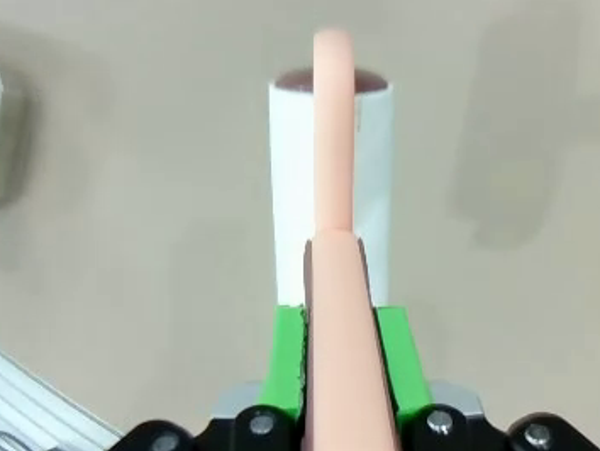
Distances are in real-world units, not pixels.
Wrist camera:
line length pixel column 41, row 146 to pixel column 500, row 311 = 14.3 inches
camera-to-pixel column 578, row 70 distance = 12.7 inches
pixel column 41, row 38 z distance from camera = 17.9 inches
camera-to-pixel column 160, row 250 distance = 16.9 inches
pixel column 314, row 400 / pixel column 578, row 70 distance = 11.2 inches
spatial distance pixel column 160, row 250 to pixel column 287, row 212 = 9.3 inches
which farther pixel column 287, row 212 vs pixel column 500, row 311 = pixel column 500, row 311
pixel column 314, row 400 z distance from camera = 4.9 inches
